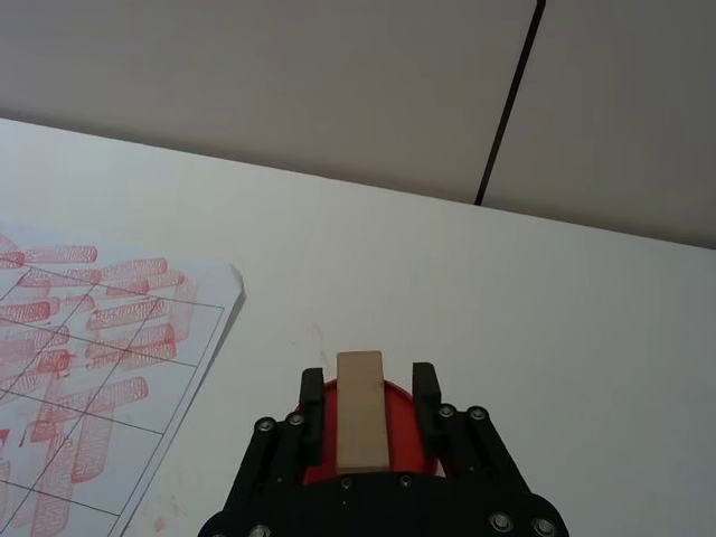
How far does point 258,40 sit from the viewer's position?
0.287 metres

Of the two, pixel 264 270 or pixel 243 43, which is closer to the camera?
pixel 264 270

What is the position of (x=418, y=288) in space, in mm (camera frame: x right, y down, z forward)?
(34, 11, 259)

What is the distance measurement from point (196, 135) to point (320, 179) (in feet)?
0.378

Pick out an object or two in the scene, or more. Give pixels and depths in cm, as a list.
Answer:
- single tan wooden stamp [361, 411]: 14.8 cm

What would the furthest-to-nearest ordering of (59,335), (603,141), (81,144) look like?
(81,144)
(603,141)
(59,335)

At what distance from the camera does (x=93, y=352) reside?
8.54 inches

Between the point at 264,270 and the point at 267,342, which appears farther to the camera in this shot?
the point at 264,270

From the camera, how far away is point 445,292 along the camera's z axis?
25.8 cm

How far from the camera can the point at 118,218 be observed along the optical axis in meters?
0.272

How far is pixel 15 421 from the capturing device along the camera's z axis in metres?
0.195

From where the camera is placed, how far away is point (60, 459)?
0.187 m

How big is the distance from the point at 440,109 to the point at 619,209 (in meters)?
0.147

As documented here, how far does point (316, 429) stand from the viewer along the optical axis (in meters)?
0.144

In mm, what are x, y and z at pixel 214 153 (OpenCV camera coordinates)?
(-118, -93, 354)

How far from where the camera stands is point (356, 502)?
10.5 centimetres

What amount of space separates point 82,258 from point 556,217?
1.036ft

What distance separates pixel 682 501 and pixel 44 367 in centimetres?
30.3
